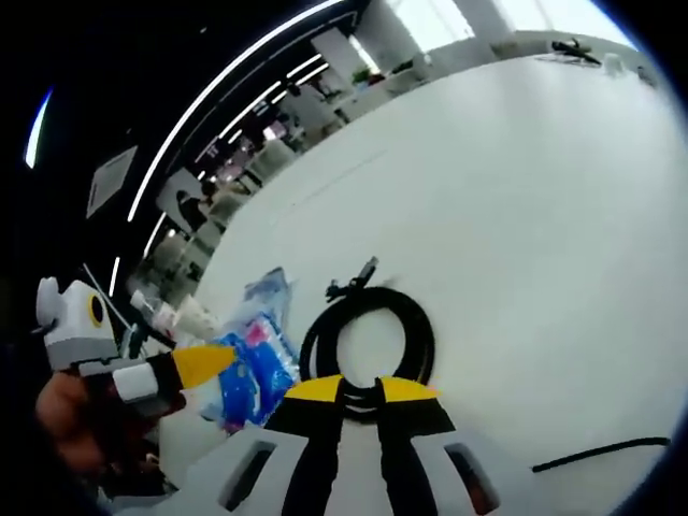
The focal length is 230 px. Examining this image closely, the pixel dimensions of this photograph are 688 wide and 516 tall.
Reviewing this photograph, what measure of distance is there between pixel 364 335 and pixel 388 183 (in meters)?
0.227

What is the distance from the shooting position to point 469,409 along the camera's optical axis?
105 millimetres

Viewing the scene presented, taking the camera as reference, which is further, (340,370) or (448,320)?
(340,370)

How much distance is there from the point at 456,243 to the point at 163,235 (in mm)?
5272

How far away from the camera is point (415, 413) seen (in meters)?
0.071

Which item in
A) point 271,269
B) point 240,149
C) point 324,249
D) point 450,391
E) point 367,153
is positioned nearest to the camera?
point 450,391

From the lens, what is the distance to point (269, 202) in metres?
0.697

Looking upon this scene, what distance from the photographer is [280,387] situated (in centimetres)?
17.5

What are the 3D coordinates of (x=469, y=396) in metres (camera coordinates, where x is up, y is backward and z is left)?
(-0.077, -0.110, -0.069)

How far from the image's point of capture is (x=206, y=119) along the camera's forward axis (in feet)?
10.388

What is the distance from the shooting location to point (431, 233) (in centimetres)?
20.9

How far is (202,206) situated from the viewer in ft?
8.832

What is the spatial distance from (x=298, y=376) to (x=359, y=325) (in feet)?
0.241

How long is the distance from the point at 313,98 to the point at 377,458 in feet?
9.672

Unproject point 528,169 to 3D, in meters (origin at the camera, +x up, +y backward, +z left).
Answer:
(0.109, -0.178, -0.189)

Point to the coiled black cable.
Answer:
(371,333)

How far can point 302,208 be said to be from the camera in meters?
0.457

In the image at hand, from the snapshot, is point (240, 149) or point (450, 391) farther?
point (240, 149)
